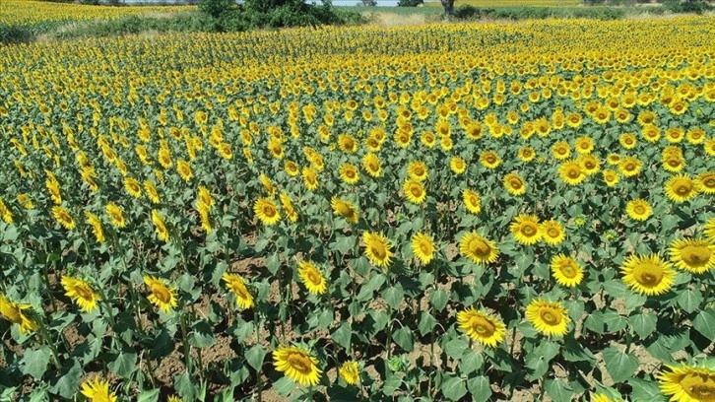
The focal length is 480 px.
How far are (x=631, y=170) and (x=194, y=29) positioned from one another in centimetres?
2949

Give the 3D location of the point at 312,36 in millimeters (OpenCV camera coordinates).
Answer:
(-2242, -8206, 24266)

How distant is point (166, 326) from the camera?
3.19m

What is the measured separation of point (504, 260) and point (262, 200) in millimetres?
2695

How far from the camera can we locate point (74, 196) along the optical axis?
244 inches

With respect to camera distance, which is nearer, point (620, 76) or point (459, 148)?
point (459, 148)

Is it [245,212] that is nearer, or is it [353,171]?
[353,171]

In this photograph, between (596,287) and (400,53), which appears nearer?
(596,287)

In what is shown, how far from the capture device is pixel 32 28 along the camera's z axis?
98.9ft

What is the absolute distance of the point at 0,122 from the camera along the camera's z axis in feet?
33.9

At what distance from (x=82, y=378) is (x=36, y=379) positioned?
4.45ft

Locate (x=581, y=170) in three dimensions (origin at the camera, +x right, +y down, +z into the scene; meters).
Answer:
(2.25, -0.30, 4.87)

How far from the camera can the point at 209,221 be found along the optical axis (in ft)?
12.9

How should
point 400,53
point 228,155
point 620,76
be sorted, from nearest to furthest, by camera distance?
point 228,155
point 620,76
point 400,53

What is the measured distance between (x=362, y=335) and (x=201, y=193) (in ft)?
6.05

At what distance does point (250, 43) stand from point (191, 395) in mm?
22415

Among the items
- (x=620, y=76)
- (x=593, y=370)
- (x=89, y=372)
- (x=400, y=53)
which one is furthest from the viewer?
(x=400, y=53)

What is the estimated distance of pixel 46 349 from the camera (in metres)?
2.89

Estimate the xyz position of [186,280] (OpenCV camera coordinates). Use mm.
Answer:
(-1299, 603, 3686)

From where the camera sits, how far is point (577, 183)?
198 inches

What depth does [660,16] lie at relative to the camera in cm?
3800

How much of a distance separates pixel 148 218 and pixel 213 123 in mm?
4203

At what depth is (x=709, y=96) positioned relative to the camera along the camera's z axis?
7.84 meters
